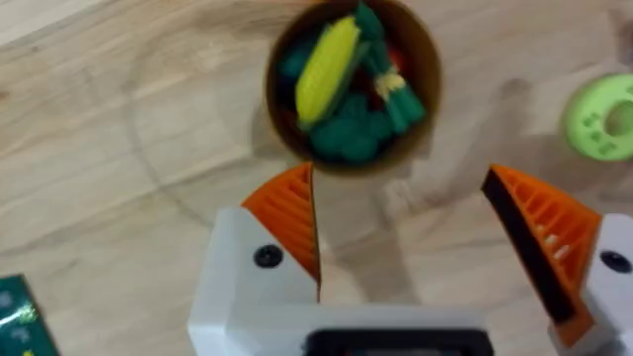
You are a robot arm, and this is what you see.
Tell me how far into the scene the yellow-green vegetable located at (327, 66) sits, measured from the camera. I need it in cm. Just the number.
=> 27.7
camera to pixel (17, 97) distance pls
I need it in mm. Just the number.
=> 362
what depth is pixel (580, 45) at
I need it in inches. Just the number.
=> 14.9
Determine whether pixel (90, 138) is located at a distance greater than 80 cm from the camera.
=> No.
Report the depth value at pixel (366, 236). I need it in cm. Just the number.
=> 40.6
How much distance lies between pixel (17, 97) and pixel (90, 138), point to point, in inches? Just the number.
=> 3.1
